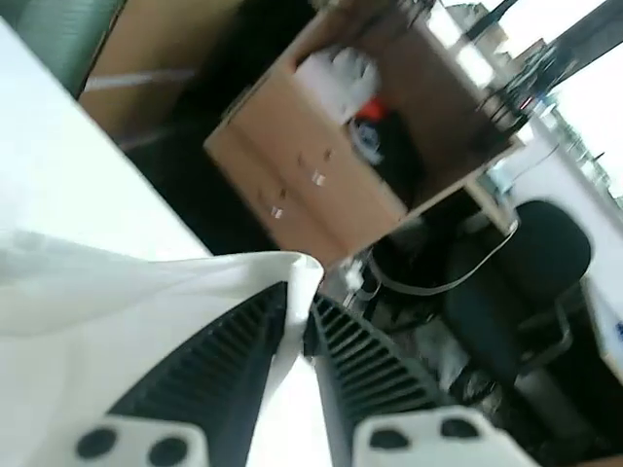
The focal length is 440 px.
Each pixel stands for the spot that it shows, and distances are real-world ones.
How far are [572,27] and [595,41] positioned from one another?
122 millimetres

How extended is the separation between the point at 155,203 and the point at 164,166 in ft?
3.124

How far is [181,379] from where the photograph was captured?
91 mm

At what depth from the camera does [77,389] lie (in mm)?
255

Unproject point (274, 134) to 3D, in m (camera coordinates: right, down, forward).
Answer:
(-0.135, -0.287, 1.271)

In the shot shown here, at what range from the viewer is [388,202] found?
1.183 meters

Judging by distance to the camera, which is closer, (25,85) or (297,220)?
(25,85)

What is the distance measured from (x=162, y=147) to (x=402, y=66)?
0.760 meters

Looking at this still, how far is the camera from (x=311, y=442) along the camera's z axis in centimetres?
40.3

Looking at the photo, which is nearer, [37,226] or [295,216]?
[37,226]

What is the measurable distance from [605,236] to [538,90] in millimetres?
1429

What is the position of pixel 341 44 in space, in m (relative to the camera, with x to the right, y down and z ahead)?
(0.060, -0.558, 1.294)

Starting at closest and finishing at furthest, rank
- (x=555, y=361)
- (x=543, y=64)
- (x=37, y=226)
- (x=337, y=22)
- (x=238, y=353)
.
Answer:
(x=238, y=353)
(x=37, y=226)
(x=543, y=64)
(x=337, y=22)
(x=555, y=361)

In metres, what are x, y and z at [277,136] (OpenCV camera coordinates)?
(-0.124, -0.281, 1.268)

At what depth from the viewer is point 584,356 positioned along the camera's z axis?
5.999ft

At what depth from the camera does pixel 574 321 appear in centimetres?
189.6

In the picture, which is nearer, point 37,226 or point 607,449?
point 37,226

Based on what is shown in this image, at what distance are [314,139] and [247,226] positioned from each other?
36.9 cm

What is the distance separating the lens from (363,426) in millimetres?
79

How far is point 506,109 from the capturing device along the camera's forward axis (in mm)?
1051

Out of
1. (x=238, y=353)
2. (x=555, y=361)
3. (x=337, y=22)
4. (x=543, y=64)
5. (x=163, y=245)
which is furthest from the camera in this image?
(x=555, y=361)

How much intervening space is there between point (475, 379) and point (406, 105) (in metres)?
1.182

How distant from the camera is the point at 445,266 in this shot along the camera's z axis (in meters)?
1.684
